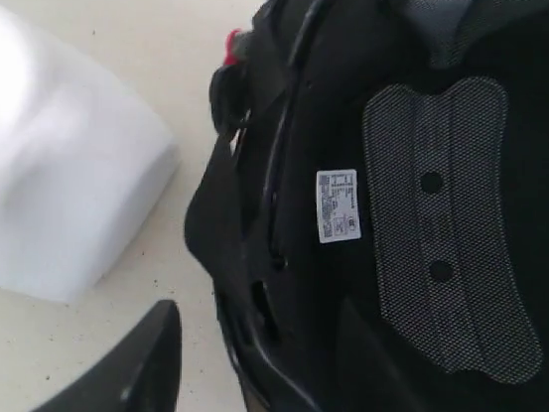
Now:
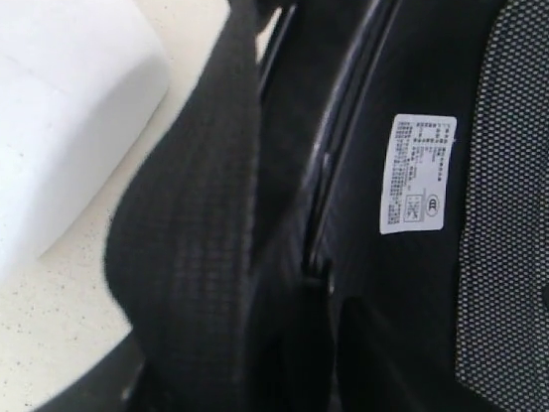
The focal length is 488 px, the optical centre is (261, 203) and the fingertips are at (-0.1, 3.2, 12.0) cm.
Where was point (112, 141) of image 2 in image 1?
[147, 199]
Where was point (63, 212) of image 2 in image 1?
[116, 249]
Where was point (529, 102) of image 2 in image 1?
[395, 155]
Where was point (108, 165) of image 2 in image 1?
[143, 217]
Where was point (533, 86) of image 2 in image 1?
[395, 146]
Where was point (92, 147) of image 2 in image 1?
[137, 203]
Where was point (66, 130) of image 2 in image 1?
[125, 191]
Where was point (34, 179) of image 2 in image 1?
[105, 224]
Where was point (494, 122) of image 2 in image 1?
[378, 169]
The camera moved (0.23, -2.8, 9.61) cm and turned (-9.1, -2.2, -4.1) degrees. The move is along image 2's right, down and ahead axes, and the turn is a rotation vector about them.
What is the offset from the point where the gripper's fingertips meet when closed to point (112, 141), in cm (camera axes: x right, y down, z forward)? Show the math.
Match in image 1: (147, 199)
Lens distortion: small
Without the rotation = (147, 199) rotated by (9.1, 2.2, 4.1) degrees = (168, 114)
Parallax in x = 168 - 112 = 56 px
Pixels from centre = 168 - 261 = -93 px
Depth = (focal length · move right - pixels from centre · move ahead) / parallax = (488 · 0.23 - (-93) · 9.61) / 56 = (112.24 - (-893.73)) / 56 = 1005.97 / 56 = 18.0 cm
Right of the camera = (x - centre x) · depth / focal length = (112 - 261) · 18.0 / 488 = -5.5 cm
Down from the camera = (y - centre y) · depth / focal length = (141 - 203) · 18.0 / 488 = -2.3 cm
Offset = (right, down, depth) - fingertips = (-5.5, -2.3, 18.0) - (-0.1, 3.2, 12.0) = (-5.4, -5.5, 6.0) cm
Between the fingers? no
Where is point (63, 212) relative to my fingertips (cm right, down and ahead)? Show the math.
Match in image 1: (116, 249)
Lens distortion: small
Without the rotation = (116, 249) rotated by (9.1, 2.2, 4.1) degrees = (136, 162)
Parallax in x = 136 - 63 = 73 px
Pixels from centre = 136 - 261 = -125 px
Depth = (focal length · move right - pixels from centre · move ahead) / parallax = (488 · 0.23 - (-125) · 9.61) / 73 = (112.24 - (-1201.25)) / 73 = 1313.49 / 73 = 18.0 cm
Right of the camera = (x - centre x) · depth / focal length = (63 - 261) · 18.0 / 488 = -7.3 cm
Down from the camera = (y - centre y) · depth / focal length = (212 - 203) · 18.0 / 488 = 0.3 cm
Offset = (right, down, depth) - fingertips = (-7.3, 0.3, 18.0) - (-0.1, 3.2, 12.0) = (-7.2, -2.9, 6.0) cm
Between the fingers? no
